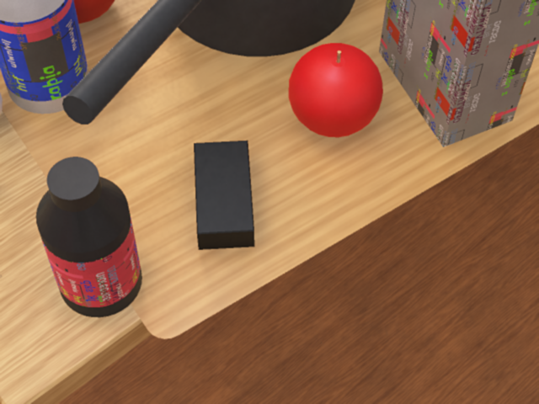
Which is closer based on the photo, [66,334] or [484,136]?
[66,334]

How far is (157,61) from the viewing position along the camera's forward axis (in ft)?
2.629

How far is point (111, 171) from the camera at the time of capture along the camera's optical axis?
2.444 ft

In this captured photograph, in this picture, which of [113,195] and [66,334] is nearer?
[113,195]

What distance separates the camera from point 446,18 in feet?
2.230

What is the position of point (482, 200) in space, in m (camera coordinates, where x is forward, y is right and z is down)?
(1.477, 0.306, -0.002)

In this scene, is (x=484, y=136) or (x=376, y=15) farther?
(x=376, y=15)

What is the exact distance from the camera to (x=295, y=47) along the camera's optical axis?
0.803 m

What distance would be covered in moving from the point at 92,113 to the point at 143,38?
0.235ft

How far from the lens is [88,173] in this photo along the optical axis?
59.4 centimetres

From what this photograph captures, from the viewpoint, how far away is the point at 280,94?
2.573ft

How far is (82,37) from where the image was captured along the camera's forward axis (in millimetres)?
814

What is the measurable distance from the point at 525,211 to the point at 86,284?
955 mm

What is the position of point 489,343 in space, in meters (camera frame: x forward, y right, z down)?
(1.355, 0.290, 0.187)

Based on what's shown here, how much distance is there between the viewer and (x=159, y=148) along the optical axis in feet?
2.481

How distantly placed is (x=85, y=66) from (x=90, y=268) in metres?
0.206

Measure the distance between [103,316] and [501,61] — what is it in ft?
1.043

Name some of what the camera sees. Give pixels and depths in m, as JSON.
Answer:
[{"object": "box", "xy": [223, 195], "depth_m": 0.707}]
